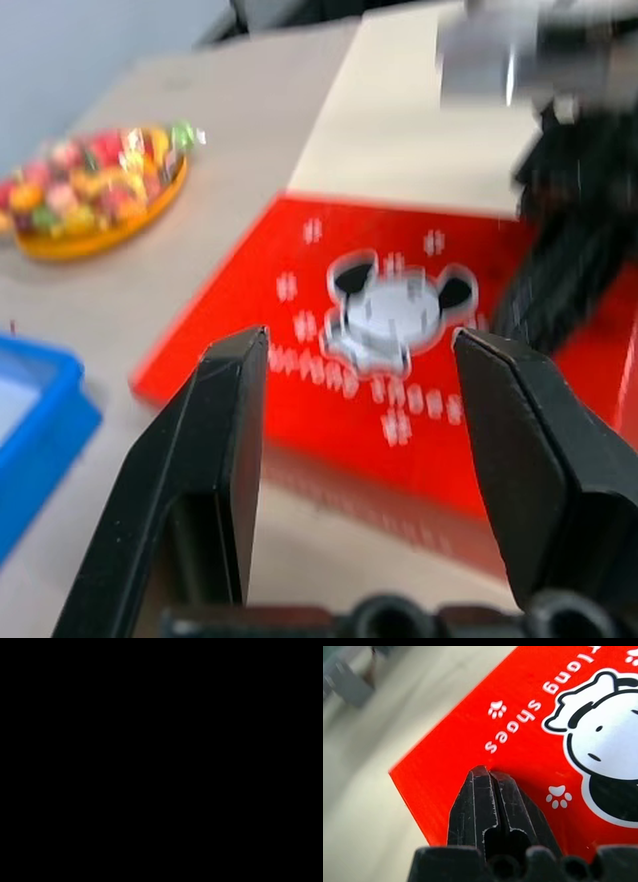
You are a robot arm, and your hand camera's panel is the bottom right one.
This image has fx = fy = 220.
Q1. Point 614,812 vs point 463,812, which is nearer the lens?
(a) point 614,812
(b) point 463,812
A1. b

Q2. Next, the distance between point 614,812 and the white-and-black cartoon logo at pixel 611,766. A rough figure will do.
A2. 0.02 m

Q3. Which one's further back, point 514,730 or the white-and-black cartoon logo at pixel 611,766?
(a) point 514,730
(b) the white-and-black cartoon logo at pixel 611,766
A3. a

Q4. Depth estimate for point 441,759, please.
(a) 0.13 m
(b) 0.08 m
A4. a

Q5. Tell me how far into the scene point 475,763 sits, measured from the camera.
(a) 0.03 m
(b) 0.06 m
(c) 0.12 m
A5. c

